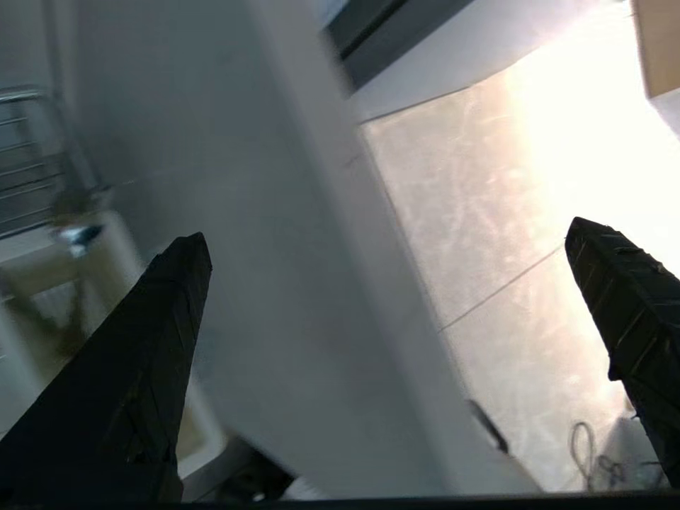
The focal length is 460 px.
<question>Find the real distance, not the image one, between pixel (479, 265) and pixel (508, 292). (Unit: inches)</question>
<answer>~4.4 in</answer>
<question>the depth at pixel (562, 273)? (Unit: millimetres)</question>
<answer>~1265 mm</answer>
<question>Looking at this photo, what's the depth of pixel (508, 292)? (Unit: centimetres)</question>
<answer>~119.8 cm</answer>
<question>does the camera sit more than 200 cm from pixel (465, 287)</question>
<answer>No</answer>
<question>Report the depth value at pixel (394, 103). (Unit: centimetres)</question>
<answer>~98.5 cm</answer>
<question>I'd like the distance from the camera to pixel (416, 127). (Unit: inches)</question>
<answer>~45.2 in</answer>
